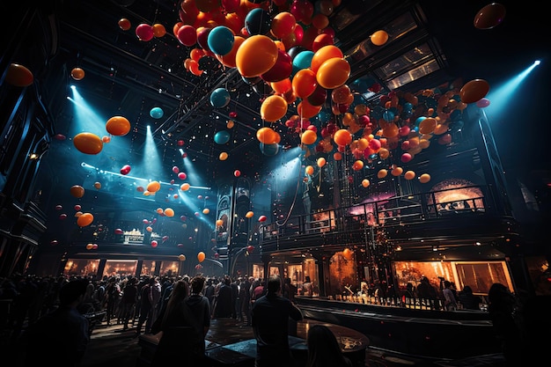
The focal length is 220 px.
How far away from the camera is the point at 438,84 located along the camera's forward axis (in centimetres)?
1050

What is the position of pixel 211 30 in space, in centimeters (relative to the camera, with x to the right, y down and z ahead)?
(-116, -279, 409)

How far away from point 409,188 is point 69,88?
56.4ft

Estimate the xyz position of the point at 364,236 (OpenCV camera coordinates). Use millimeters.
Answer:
(3484, 2059, 8773)

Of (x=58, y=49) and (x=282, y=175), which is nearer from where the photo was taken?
(x=58, y=49)

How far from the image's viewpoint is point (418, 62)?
9125mm

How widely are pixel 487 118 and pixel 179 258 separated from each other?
22385mm

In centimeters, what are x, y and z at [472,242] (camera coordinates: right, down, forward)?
(687, 206, 786)

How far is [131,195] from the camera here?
19.5 meters

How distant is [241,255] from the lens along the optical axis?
1628 cm

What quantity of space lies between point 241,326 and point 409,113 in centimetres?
955

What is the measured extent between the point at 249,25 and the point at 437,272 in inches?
480

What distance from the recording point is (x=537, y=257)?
32.7ft

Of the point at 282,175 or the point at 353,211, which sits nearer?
the point at 353,211

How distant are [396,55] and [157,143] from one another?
599 inches

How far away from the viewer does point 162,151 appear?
18.0 metres

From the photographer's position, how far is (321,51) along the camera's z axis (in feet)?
13.9

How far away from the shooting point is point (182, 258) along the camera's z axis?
18.5 metres

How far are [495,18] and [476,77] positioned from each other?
7955mm

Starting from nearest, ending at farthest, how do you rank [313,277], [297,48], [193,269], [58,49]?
[297,48] < [58,49] < [313,277] < [193,269]

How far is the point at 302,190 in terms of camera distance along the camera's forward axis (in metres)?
15.5

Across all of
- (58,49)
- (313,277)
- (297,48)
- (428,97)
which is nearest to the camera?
(297,48)

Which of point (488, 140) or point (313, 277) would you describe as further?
point (313, 277)
